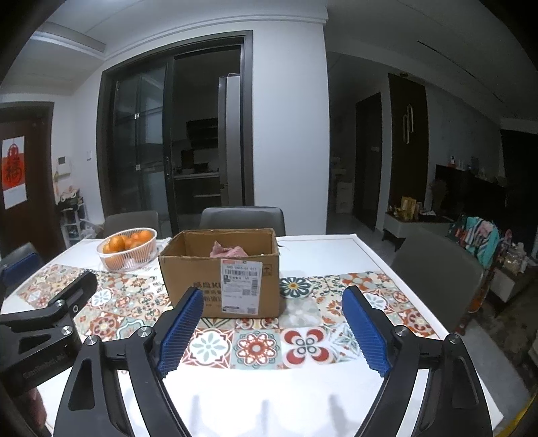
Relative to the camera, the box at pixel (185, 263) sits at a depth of 13.8 inches.
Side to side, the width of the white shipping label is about 2.8 inches.
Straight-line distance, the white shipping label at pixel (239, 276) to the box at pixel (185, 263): 4.0 inches.
